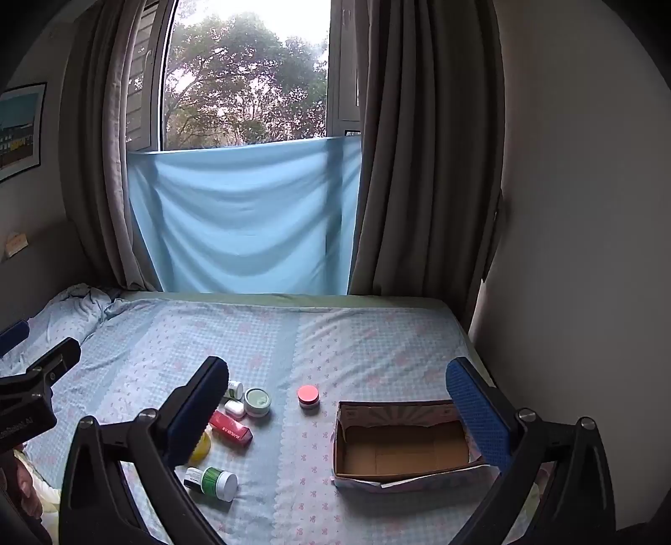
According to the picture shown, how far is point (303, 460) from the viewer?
462 millimetres

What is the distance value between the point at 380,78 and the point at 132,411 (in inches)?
50.67

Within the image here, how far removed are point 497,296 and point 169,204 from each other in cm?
157.6

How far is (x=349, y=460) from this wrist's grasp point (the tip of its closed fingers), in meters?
0.472

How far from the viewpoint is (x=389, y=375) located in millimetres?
680

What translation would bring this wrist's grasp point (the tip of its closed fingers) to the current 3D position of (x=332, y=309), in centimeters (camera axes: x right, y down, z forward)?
(-1.4, 5.3, 80.9)

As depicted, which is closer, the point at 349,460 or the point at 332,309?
the point at 349,460

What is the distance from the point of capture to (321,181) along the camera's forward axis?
3.410 ft

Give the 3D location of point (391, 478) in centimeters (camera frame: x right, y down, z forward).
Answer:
(9.4, 33.1, 33.9)

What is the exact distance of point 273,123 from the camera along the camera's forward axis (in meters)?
0.963

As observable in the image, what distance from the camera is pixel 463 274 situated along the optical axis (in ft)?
3.247

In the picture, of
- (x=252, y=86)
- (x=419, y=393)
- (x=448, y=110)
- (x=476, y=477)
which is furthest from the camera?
(x=252, y=86)

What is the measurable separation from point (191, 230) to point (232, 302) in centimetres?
48.4

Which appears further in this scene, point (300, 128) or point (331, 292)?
point (331, 292)

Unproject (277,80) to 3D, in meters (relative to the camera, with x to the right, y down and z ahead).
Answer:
(-0.260, -0.917, 0.865)

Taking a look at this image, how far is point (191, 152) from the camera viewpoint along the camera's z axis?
94.7 cm

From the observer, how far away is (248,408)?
21.31 inches

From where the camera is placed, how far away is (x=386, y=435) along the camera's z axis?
50.8 cm

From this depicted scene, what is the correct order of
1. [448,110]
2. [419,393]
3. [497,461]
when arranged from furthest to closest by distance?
[448,110] > [419,393] > [497,461]

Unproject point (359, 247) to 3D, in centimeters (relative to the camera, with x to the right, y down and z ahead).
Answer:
(8.9, -14.2, 97.9)

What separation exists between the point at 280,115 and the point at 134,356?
1.132m

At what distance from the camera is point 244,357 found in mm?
727

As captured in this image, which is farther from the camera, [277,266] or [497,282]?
[277,266]

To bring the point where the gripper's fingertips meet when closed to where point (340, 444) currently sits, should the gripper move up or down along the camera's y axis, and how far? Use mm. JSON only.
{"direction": "down", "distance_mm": 284}

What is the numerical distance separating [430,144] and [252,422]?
1.013 meters

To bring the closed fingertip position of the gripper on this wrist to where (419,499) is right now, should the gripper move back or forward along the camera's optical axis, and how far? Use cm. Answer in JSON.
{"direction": "forward", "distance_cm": 23.6}

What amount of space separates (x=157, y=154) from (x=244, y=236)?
64.9 cm
